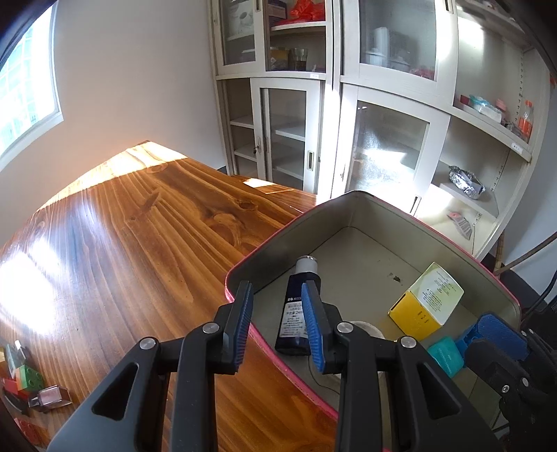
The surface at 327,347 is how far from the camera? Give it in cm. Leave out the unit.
7.0
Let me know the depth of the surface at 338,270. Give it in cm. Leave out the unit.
21.1
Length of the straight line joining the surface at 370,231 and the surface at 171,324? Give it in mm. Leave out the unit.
238
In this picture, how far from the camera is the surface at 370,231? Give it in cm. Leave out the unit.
23.8
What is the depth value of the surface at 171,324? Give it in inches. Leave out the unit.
6.7
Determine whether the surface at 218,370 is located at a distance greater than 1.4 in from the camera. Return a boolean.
True
